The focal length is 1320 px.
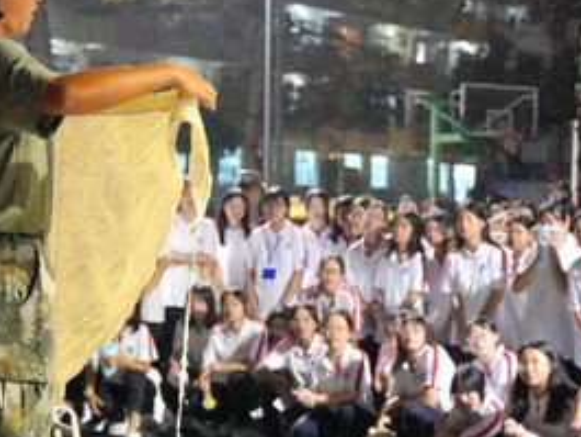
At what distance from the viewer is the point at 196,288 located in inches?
444

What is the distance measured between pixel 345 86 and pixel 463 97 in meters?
13.9

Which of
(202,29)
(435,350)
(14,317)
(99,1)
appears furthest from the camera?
(202,29)

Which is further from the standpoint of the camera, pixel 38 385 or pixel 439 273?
pixel 439 273

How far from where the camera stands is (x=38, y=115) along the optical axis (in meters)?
3.58

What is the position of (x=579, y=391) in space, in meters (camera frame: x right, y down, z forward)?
(1.89, 1.13, 8.45)

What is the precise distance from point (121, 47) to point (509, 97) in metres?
15.7

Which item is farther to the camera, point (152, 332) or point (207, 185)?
point (152, 332)

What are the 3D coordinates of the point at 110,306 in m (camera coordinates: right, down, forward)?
(-0.59, 0.29, 4.39)

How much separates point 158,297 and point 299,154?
41493 millimetres

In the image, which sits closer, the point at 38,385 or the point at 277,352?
the point at 38,385

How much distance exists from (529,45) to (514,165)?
6.13 m

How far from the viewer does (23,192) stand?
3.83 metres

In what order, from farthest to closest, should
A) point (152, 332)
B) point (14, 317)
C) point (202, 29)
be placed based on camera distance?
point (202, 29)
point (152, 332)
point (14, 317)

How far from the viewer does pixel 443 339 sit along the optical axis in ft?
37.4

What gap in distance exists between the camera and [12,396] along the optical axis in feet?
12.6

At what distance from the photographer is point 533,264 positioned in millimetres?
10846

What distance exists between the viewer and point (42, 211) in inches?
154

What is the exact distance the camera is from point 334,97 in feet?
148

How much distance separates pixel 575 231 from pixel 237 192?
3580 mm

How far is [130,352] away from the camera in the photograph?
10.8m

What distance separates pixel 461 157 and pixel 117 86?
51.9 meters

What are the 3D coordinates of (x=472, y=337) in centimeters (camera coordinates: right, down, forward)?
(126, 82, 906)
